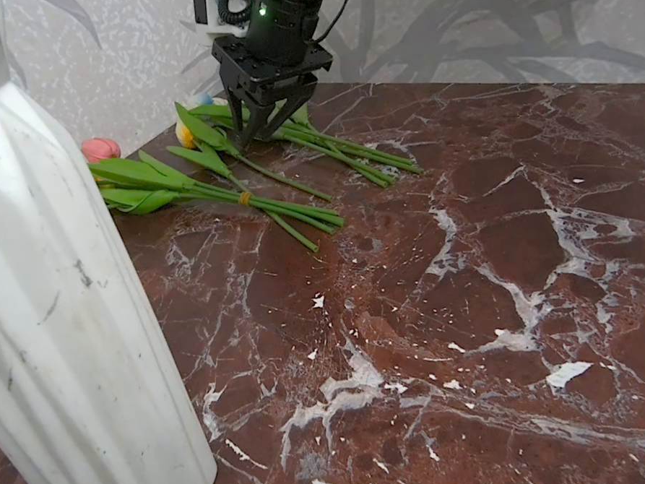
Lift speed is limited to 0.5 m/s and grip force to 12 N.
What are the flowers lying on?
A reddish-brown marbled surface
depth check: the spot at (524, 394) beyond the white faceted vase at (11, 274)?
Yes
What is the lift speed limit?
0.5 m/s
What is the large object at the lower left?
A white ridged object, like a vase
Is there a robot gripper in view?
Yes, a black gripper is visible at the top.
